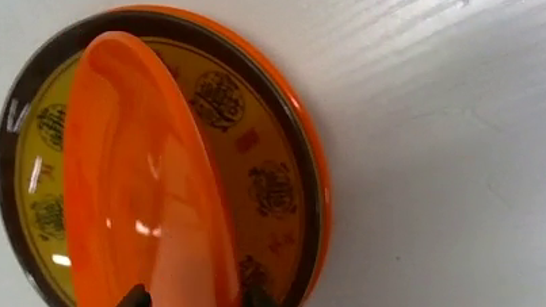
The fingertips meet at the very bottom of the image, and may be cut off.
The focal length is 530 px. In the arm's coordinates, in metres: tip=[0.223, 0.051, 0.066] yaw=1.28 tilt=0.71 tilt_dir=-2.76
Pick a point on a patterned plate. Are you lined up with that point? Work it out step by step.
Patterned plate: at (273, 176)
Where the gripper would land, going straight down: (272, 230)
Error right in the image ≈ -0.001 m
Error up in the image ≈ 0.021 m
Image right, in the arm's axes = (cos(yaw), sin(yaw)) = (cos(1.28), sin(1.28)) = (0.287, 0.958)
Image up, in the arm's axes = (-sin(yaw), cos(yaw)) = (-0.958, 0.287)
Move = error right × image right + error up × image up = -0.001 × (0.287, 0.958) + 0.021 × (-0.958, 0.287) = (-0.020, 0.005) m
New position = tip + move = (0.223, 0.051) + (-0.020, 0.005) = (0.203, 0.056) m
Distance to move = √((-0.020)² + 0.005²) = 0.021 m
Lined up (within 0.02 m)? 0.021 ≥ 0.02, so no
